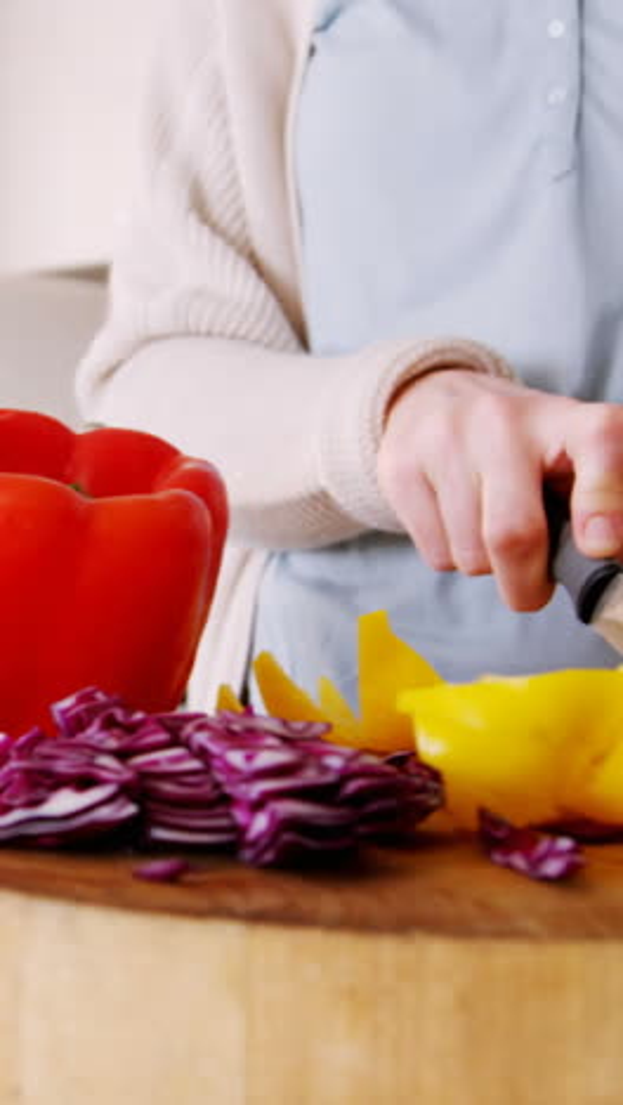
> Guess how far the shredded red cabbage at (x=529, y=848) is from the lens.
60.6 cm
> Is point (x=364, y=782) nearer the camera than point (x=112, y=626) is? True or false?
true
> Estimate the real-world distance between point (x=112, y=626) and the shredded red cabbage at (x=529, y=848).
26.8 cm
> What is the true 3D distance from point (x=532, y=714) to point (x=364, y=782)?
6.7 cm
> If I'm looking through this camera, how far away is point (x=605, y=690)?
64.5 cm
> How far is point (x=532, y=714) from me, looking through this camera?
63.6 cm
